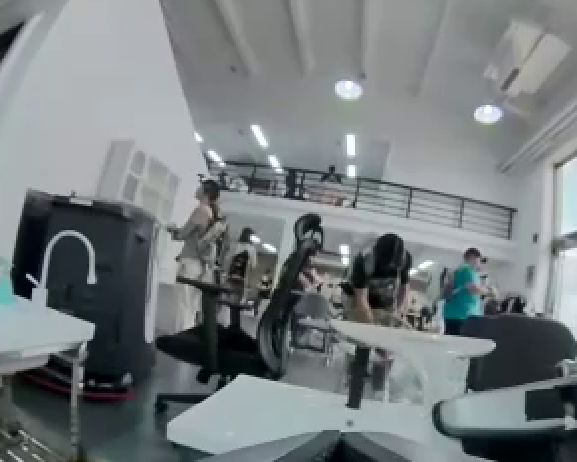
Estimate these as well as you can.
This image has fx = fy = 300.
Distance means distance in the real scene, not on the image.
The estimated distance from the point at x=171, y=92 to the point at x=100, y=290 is 3.06 m.
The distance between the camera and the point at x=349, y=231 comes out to 6.47 m.
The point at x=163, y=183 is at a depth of 3.48 m.
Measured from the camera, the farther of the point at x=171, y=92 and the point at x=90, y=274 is the point at x=171, y=92.
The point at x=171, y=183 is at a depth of 3.64 m.
